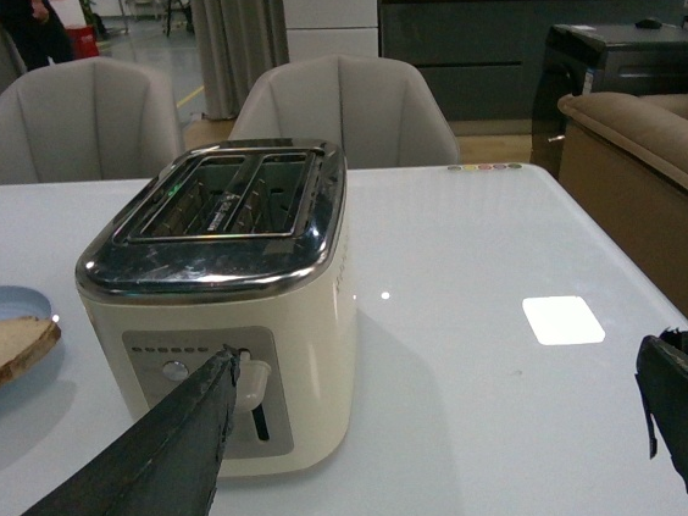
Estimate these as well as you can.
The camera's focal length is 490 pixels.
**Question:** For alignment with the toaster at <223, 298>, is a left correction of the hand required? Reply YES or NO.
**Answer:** YES

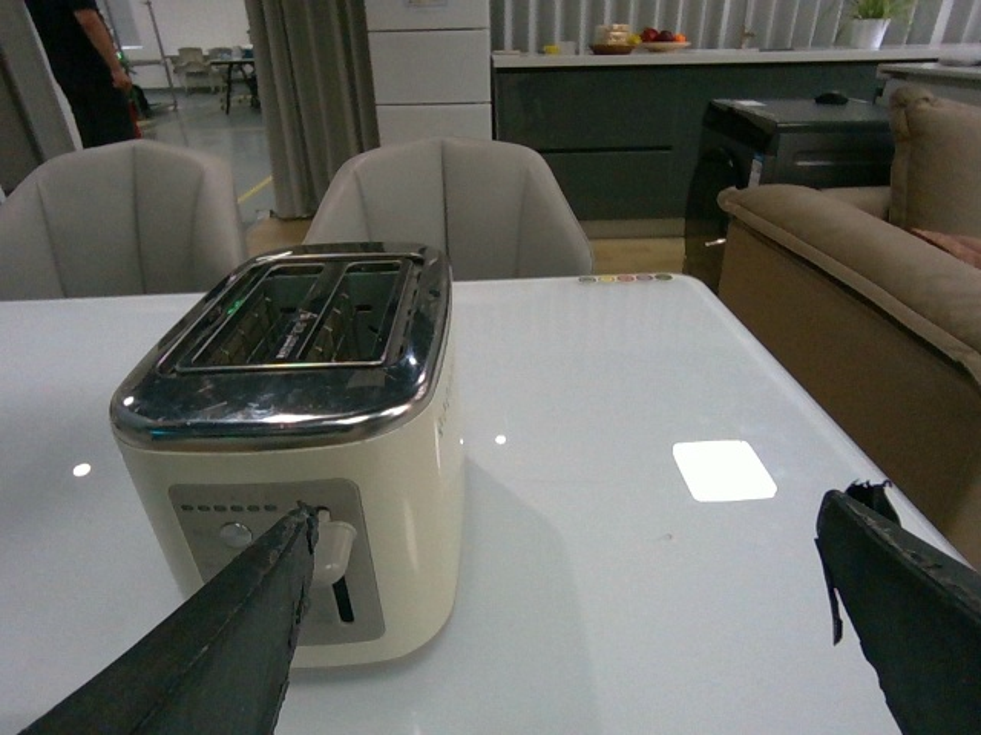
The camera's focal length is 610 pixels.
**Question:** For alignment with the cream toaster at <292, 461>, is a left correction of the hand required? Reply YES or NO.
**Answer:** YES

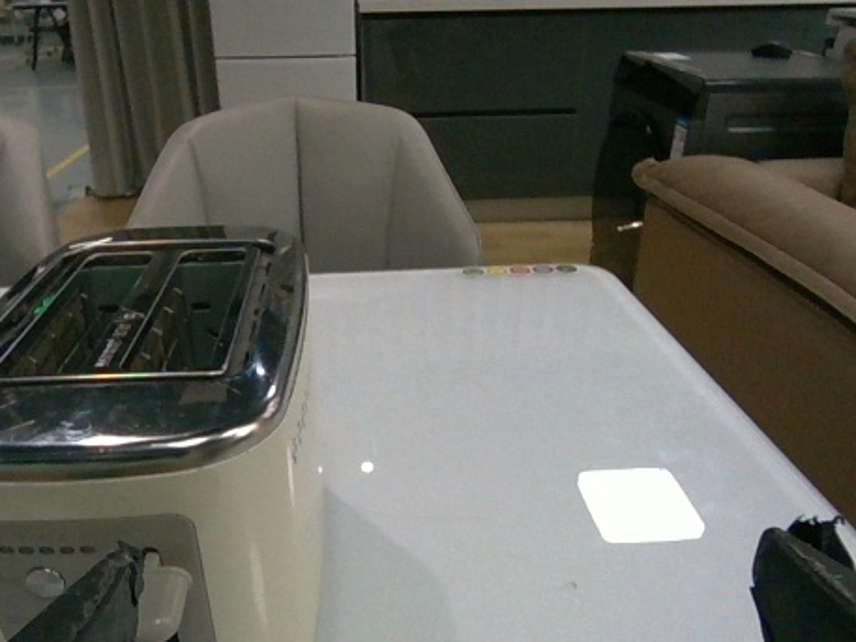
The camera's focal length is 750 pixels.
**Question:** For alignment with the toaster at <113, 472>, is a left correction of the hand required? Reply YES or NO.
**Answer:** YES

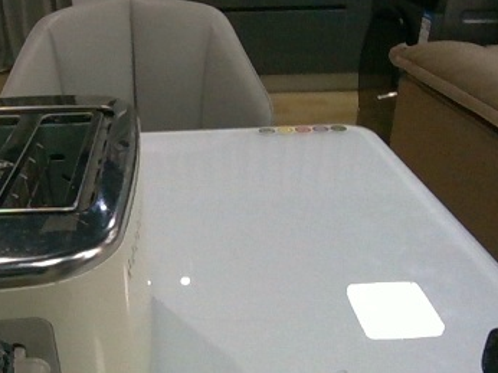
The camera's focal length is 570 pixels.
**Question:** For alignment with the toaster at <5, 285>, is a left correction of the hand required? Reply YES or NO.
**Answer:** YES

